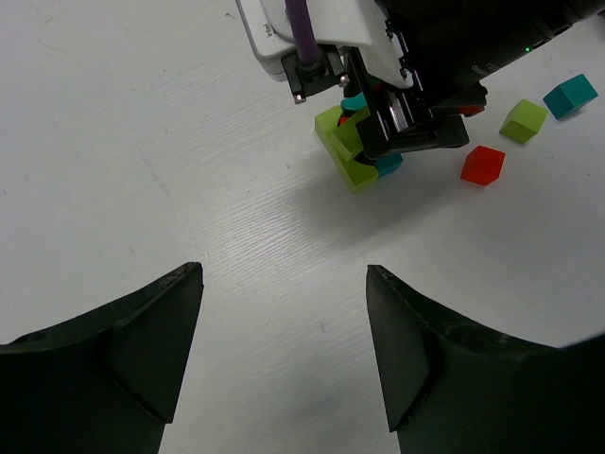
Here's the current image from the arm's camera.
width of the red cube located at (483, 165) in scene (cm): 3.0
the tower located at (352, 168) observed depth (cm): 32.8
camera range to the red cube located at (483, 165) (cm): 32.2
